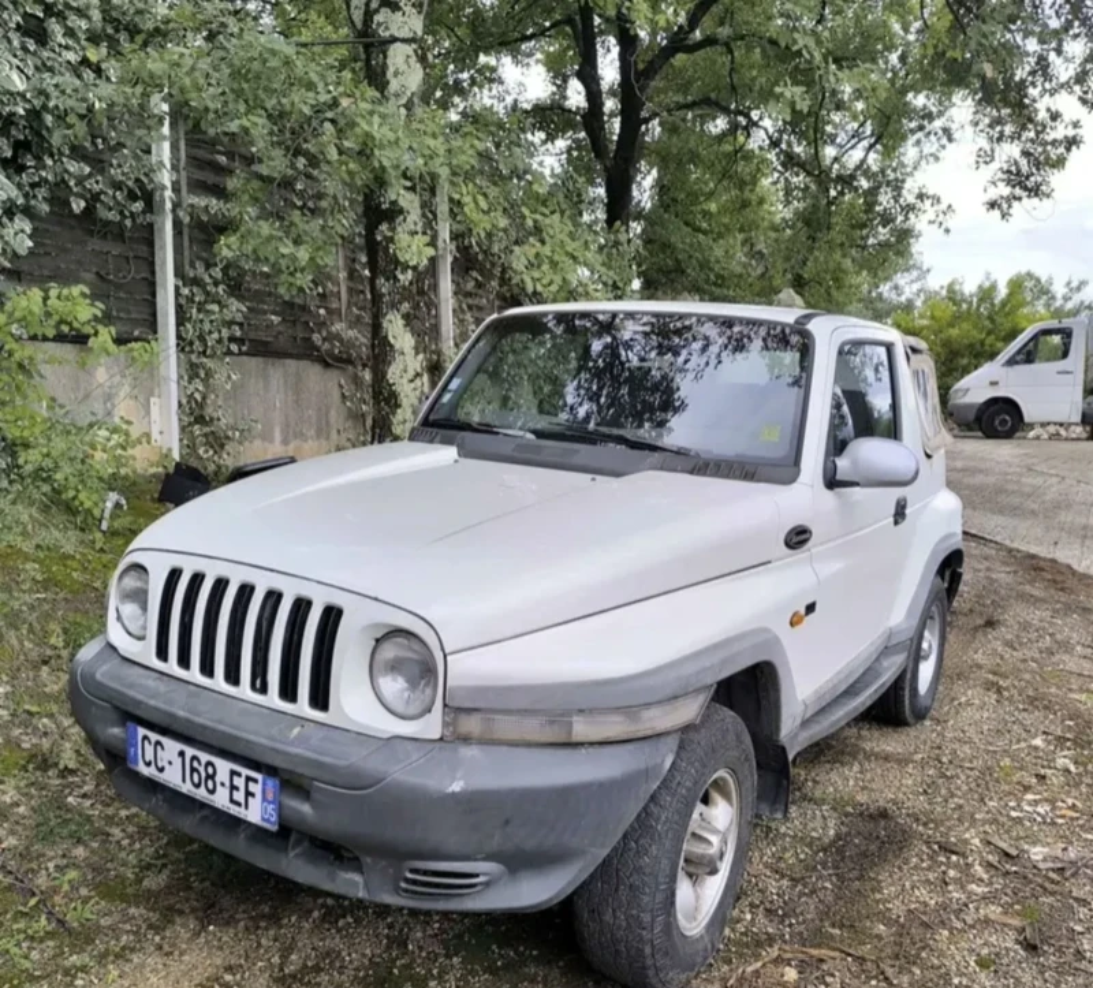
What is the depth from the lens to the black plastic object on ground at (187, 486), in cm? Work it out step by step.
Edge pixels: (160, 485), (210, 485)
Real span parallel to the image plane ~ 22.7 cm
Span in pixels = 210 - 160 = 50 px
Focal length ~ 960 px
Depth = focal length * real span / span in pixels = 960 * 22.7 / 50 = 435.8 cm
